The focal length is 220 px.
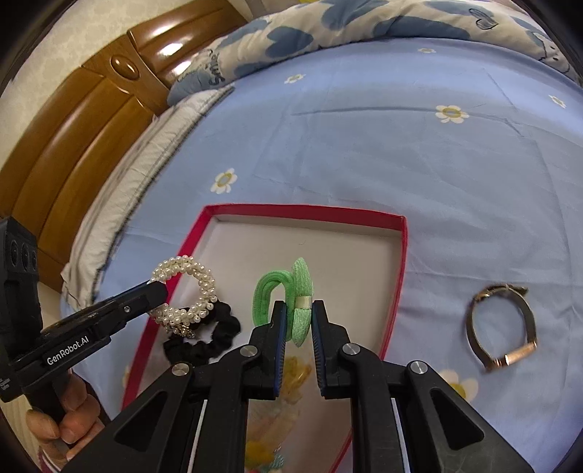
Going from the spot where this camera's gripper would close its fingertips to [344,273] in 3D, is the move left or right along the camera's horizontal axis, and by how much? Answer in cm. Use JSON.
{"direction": "right", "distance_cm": 3.5}

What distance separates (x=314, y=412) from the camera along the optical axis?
0.123m

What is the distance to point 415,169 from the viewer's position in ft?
0.592

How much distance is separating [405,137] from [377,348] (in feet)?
0.692

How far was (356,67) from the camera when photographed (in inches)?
12.68

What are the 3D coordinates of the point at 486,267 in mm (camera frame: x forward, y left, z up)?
(120, -139, -13)

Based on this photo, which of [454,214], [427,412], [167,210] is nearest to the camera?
[427,412]

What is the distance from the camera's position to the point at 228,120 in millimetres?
402

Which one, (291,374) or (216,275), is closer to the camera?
(291,374)

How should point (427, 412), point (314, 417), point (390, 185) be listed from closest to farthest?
1. point (427, 412)
2. point (314, 417)
3. point (390, 185)

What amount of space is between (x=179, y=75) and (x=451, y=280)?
1004mm

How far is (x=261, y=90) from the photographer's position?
1.402 ft

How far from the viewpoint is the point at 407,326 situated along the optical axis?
0.428ft

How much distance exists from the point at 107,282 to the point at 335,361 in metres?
0.473

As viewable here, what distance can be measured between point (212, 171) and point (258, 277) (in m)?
0.216

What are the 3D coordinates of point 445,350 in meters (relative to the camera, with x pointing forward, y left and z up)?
(0.111, -0.097, -0.066)

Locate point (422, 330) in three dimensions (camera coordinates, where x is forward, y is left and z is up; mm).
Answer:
(125, -84, -54)

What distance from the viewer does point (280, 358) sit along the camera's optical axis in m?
0.078

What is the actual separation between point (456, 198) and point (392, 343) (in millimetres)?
130

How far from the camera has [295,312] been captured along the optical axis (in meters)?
0.113

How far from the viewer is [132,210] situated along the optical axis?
1.313ft

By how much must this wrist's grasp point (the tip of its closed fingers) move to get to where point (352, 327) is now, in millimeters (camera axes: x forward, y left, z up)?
(16, -38, -17)

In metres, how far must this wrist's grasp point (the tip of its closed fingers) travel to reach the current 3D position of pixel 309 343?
0.038

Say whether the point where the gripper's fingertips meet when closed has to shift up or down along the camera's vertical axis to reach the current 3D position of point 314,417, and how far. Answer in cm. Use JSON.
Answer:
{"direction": "down", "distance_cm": 7.8}

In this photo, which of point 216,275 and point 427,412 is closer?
point 427,412

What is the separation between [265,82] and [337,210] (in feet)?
1.641

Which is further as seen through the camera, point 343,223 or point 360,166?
point 360,166
